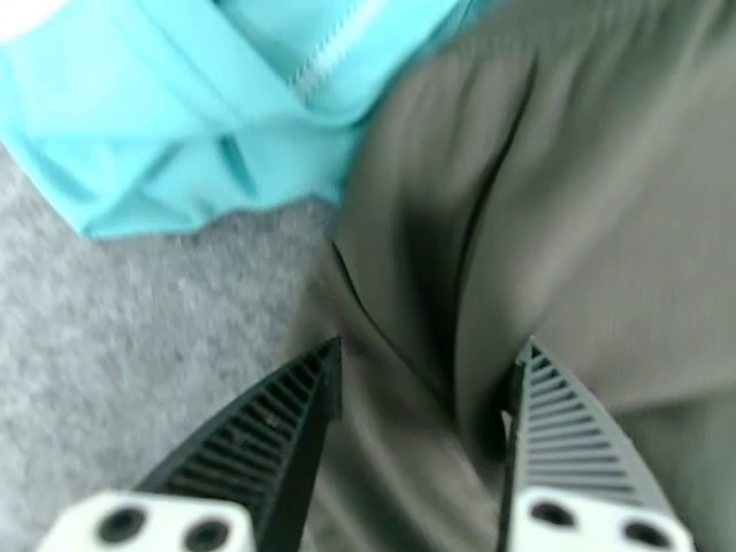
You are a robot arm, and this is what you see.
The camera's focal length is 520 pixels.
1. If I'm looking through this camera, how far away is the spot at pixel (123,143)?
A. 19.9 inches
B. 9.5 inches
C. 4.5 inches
C. 4.5 inches
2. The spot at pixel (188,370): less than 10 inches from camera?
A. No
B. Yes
B. Yes
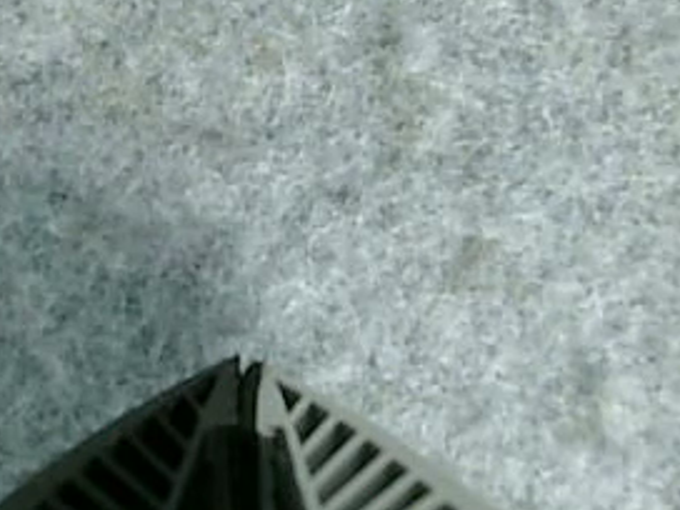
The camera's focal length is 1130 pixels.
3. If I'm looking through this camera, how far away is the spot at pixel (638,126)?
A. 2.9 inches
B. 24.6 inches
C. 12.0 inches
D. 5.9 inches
D. 5.9 inches
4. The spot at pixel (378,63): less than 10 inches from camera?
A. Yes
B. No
A. Yes
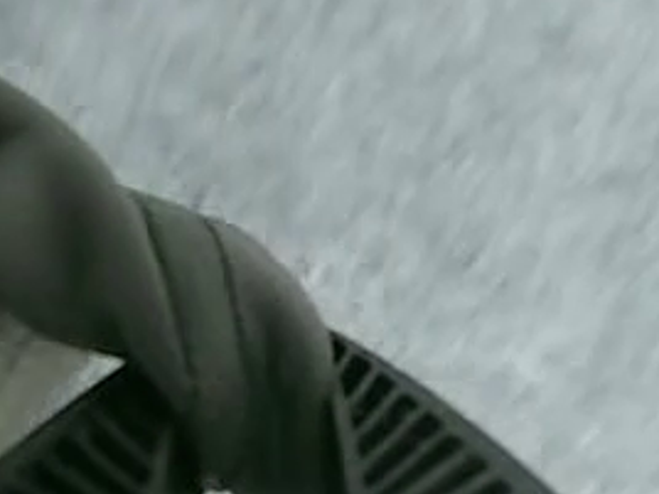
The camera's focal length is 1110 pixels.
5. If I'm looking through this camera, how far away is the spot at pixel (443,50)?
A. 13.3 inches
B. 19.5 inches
A. 13.3 inches
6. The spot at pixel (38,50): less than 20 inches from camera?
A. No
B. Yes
B. Yes
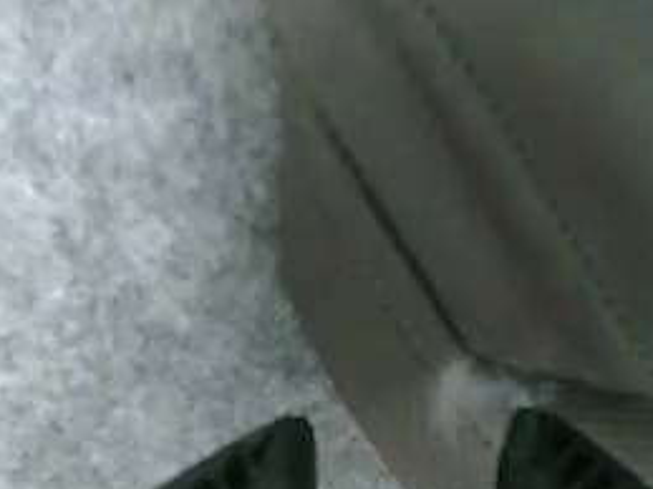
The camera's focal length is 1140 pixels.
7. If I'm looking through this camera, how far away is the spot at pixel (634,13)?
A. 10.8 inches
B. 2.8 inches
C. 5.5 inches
C. 5.5 inches
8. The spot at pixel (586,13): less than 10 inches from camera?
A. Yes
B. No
A. Yes
